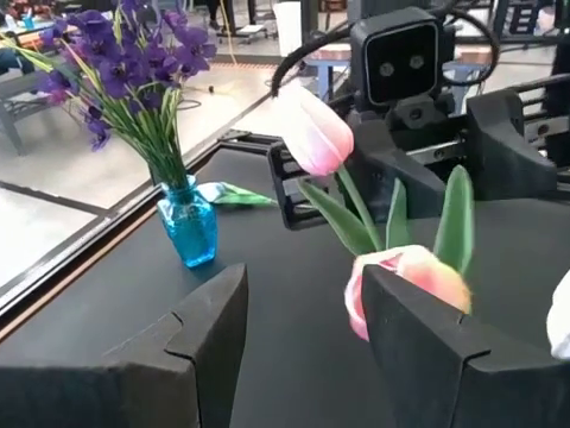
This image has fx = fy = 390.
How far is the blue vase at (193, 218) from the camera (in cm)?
51.0
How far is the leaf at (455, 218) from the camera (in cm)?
13.8
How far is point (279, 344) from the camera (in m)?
0.445
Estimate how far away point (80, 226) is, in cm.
225.9
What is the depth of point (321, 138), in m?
0.173
